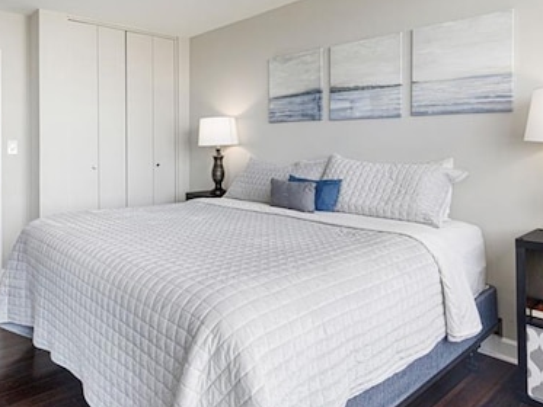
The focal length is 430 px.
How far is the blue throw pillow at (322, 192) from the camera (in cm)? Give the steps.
Edges: (288, 180), (341, 185)
True span ~ 35.5 cm
Apparent span = sqrt((341 - 288)**2 + (185 - 180)**2) = 53 px
Distance = focal length * true span / apparent span = 430 * 35.5 / 53 = 288.0 cm
